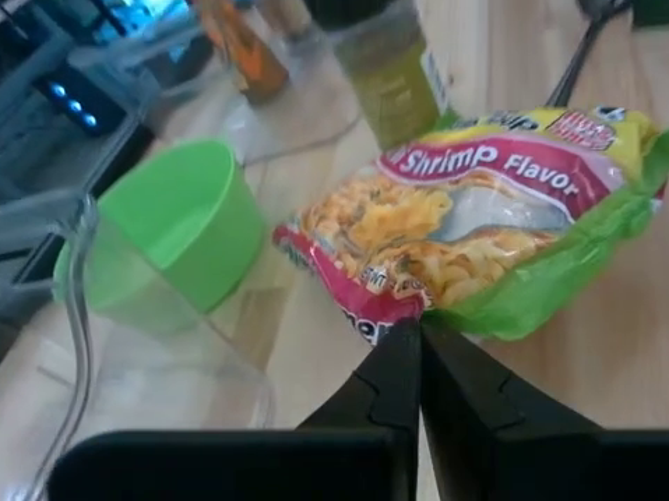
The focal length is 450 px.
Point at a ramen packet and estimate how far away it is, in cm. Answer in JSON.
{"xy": [464, 235], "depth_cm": 13.1}
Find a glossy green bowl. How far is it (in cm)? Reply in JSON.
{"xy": [178, 208], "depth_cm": 30.9}
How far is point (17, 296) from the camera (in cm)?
32.9
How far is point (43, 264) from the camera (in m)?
0.346
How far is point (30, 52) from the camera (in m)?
3.114
